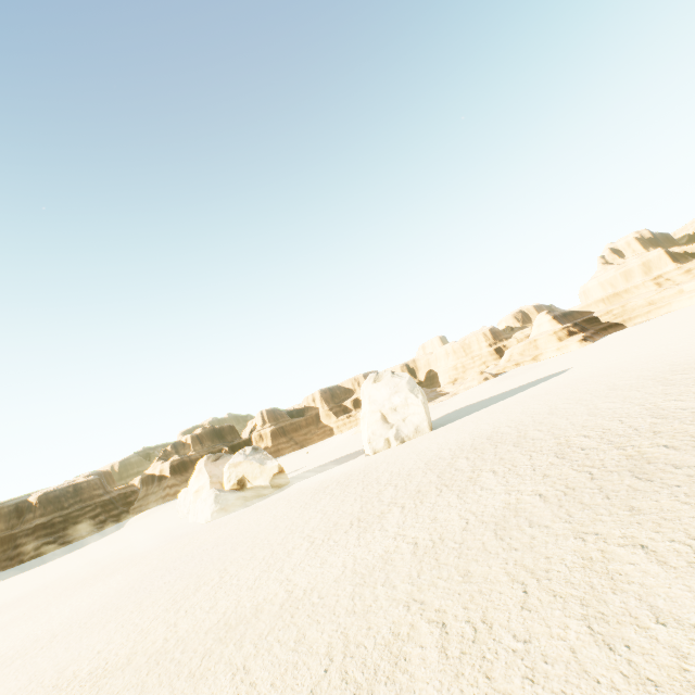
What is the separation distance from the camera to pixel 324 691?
557 cm

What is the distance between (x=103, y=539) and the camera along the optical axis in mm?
58031

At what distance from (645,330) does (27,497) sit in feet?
392

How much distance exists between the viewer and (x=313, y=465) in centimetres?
4334

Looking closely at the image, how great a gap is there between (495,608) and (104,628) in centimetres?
1463

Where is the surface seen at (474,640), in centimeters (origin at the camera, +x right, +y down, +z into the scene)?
(197, 455, 540)

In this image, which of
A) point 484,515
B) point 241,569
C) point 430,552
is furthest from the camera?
point 241,569

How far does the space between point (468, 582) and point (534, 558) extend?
4.54ft

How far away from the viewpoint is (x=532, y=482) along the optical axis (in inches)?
420

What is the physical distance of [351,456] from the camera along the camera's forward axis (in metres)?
36.6

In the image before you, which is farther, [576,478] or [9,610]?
[9,610]

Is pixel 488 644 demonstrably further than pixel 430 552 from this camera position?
No

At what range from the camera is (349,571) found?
9516 mm

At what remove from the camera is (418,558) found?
8.70m

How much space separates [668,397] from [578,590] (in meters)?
12.4

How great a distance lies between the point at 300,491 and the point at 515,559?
22019mm

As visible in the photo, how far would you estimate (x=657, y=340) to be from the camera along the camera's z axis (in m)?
33.0

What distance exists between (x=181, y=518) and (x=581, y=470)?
44.0 metres

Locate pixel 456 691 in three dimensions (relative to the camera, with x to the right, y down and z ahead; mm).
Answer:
(1460, 4598, 4648)

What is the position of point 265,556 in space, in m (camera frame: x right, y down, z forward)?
(-3.26, 8.31, 13.82)

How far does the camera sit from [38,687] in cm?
990

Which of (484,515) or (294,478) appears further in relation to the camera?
(294,478)

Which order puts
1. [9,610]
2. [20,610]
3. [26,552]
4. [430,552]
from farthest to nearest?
[26,552], [9,610], [20,610], [430,552]
